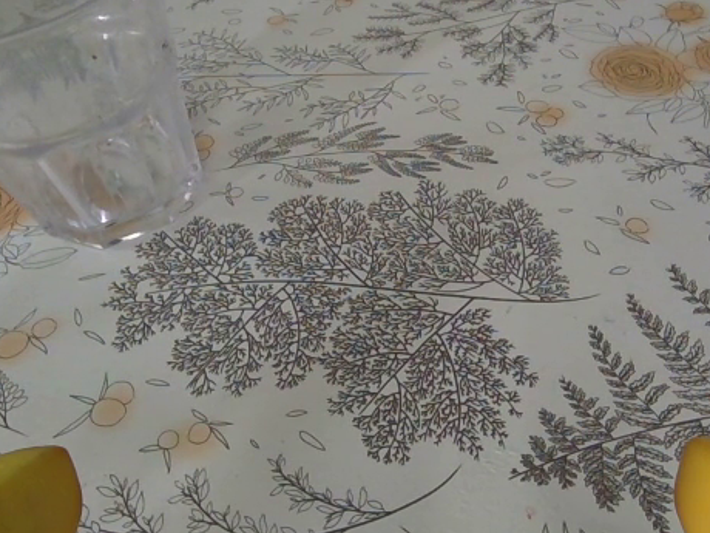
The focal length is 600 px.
### Depth of the surface at (x=596, y=346) from the viewer?
a: 32 centimetres
b: 18 centimetres
c: 6 centimetres
d: 10 centimetres
b

### Which is nearer in depth, the surface at (x=456, y=98) or the surface at (x=256, y=251)?
a: the surface at (x=456, y=98)
b: the surface at (x=256, y=251)
b

### From the camera, how far is the surface at (x=230, y=31)?
a: 6 centimetres
b: 11 centimetres
c: 18 centimetres
d: 31 centimetres
d

### Depth reading at the surface at (x=493, y=159)?
a: 11 centimetres
b: 8 centimetres
c: 23 centimetres
d: 16 centimetres
c

### So how far away from us is the surface at (x=40, y=206) in this picture?
a: 21 centimetres
b: 40 centimetres
a

### I want to know how far the surface at (x=462, y=209) is from the camera.
a: 22 centimetres
b: 11 centimetres
a

